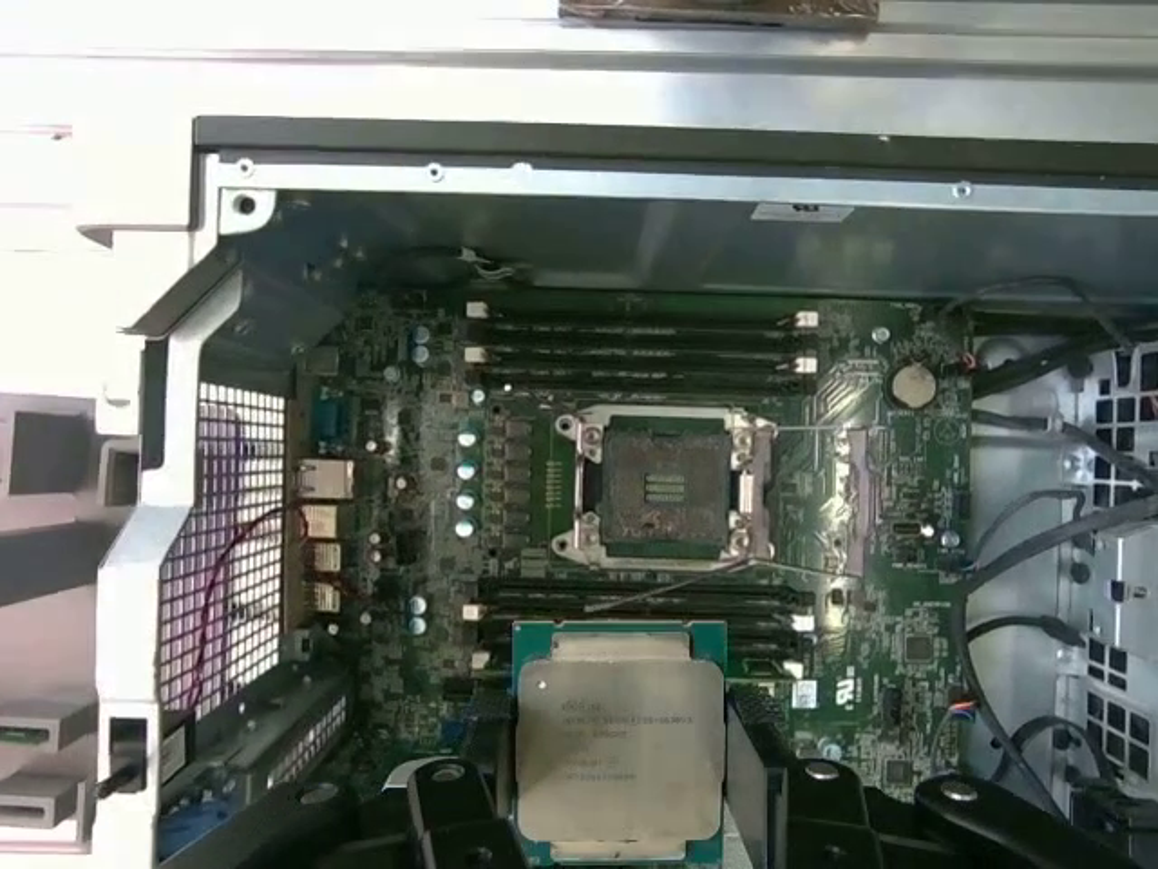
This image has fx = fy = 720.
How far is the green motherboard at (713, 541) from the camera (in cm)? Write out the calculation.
Real span ≈ 28.9 cm
Opposite edges: (341, 538), (961, 544)
Span in pixels = √((961 - 341)² + (544 - 538)²) = 620 px
Depth = focal length · real span / span in pixels = 720 · 28.9 / 620 = 33.6 cm
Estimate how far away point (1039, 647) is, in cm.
34.6
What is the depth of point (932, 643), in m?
0.335
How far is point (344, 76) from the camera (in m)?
0.357
